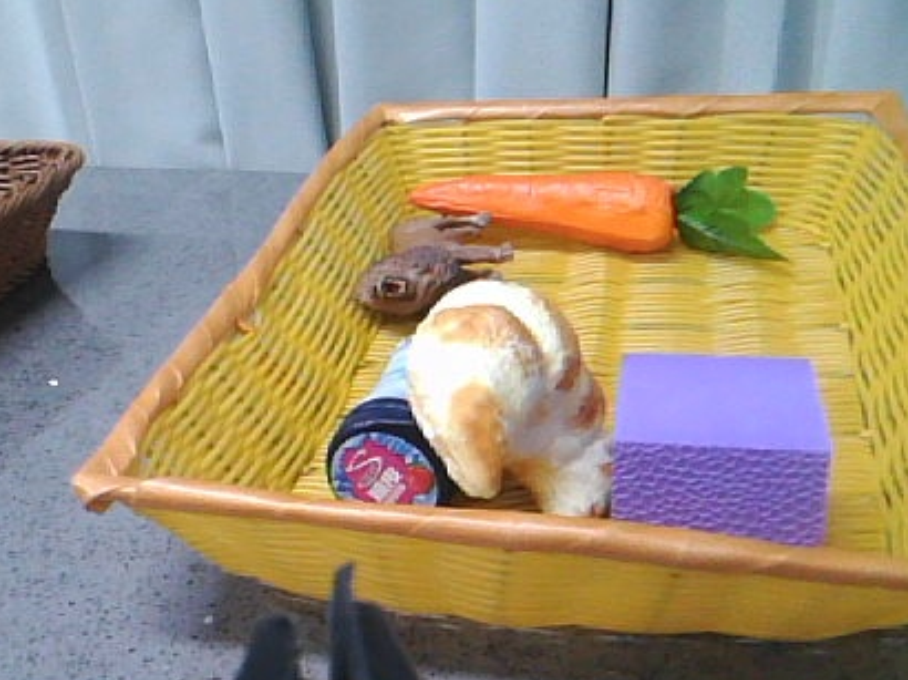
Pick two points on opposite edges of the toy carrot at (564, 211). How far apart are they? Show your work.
Physical span: about 17.5 cm
Opposite edges: (437, 211), (774, 211)
Span in the image = 774 - 437 = 337 px
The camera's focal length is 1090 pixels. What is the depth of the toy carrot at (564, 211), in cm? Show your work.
Distance from the camera = focal length * physical span / span in the image = 1090 * 17.5 / 337 = 56.6 cm
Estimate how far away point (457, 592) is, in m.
0.340
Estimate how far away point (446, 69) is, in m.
0.756
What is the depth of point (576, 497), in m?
0.383
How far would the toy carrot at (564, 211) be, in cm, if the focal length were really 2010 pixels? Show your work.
Distance from the camera = focal length * physical span / span in the image = 2010 * 17.5 / 337 = 104.4 cm
